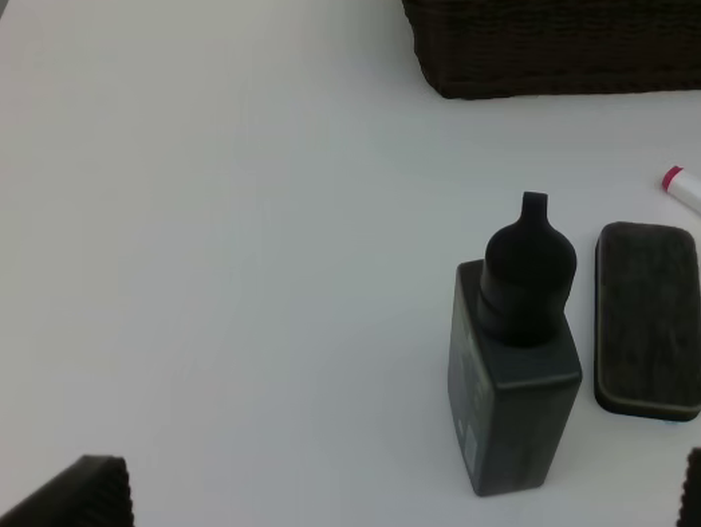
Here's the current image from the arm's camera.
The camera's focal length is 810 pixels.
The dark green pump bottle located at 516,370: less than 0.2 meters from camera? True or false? False.
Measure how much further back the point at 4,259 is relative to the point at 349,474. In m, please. 0.086 meters.
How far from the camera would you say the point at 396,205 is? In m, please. 0.484 meters.
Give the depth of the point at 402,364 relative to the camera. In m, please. 0.421 meters.
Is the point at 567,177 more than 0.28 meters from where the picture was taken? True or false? True.
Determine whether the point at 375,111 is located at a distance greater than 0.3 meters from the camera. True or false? True.
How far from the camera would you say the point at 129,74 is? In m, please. 0.564 meters.
